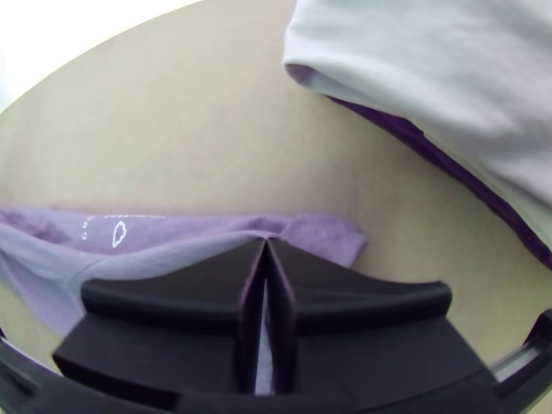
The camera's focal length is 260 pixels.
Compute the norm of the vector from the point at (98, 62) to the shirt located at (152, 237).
261 millimetres.
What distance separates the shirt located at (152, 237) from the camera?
161 millimetres.
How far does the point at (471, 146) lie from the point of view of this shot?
93 millimetres.
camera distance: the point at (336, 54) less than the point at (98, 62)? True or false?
True.
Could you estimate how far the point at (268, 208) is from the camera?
192 millimetres.
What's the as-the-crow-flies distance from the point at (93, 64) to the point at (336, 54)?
322 millimetres.
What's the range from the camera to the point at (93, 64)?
244 millimetres.
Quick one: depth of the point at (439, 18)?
76 millimetres.
